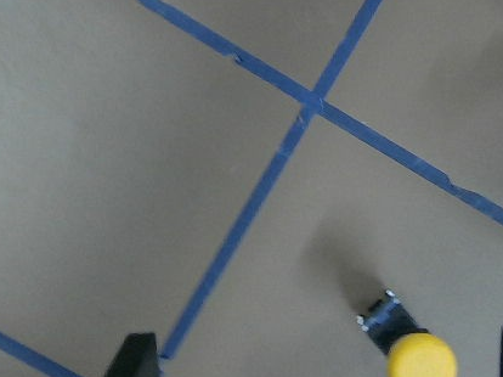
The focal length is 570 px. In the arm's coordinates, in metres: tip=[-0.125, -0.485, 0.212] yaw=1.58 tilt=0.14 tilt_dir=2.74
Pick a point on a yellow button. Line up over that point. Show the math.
Yellow button: at (422, 363)
Going straight down, the gripper lands at: (285, 229)
Error right in the image ~ 0.069 m
Error up in the image ~ -0.065 m
Image right, in the arm's axes = (cos(yaw), sin(yaw)) = (cos(1.58), sin(1.58)) = (-0.009, 1.000)
Image up, in the arm's axes = (-sin(yaw), cos(yaw)) = (-1.000, -0.009)
Move = error right * image right + error up * image up = 0.069 * (-0.009, 1.000) + (-0.065) * (-1.000, -0.009) = (0.064, 0.070) m
Target = tip + move = (-0.125, -0.485) + (0.064, 0.070) = (-0.061, -0.415) m
Distance to move = sqrt(0.064**2 + 0.070**2) = 0.095 m
Lined up before the move (within 0.02 m)? 0.095 >= 0.02, so no
